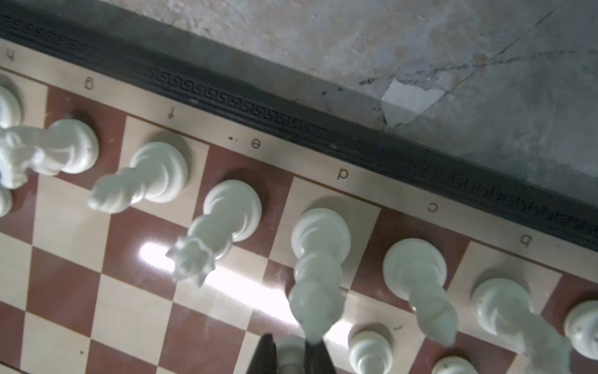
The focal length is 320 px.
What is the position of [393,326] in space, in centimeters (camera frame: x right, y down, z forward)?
(3.4, 4.7, 11.9)

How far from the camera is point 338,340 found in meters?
0.122

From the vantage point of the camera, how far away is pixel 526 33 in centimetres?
10.3

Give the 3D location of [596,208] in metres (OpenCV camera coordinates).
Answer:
(0.099, 0.006, 0.109)

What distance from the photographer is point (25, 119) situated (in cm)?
11.2

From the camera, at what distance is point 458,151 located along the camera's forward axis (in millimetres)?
115

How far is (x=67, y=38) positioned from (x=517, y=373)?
19.1cm

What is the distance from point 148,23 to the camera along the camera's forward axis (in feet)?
0.374

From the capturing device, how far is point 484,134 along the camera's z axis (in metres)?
0.113

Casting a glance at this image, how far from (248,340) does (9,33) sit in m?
0.135

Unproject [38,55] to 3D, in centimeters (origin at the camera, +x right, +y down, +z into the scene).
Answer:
(-9.2, -4.3, 10.6)

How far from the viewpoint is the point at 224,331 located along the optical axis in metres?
0.127

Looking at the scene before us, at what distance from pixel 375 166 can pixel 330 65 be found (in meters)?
0.037

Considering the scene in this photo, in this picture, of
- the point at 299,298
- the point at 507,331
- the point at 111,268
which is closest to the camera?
the point at 299,298

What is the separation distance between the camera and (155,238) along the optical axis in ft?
0.391

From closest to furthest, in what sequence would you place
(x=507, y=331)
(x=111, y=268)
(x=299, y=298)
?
(x=299, y=298)
(x=507, y=331)
(x=111, y=268)

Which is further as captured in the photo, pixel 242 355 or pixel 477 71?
pixel 242 355

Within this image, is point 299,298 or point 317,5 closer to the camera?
point 299,298

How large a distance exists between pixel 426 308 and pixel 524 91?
0.076m

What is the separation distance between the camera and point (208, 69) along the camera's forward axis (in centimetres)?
11.6

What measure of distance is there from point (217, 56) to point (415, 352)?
0.411 feet

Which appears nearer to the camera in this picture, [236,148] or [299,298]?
[299,298]

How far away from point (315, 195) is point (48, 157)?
0.282ft
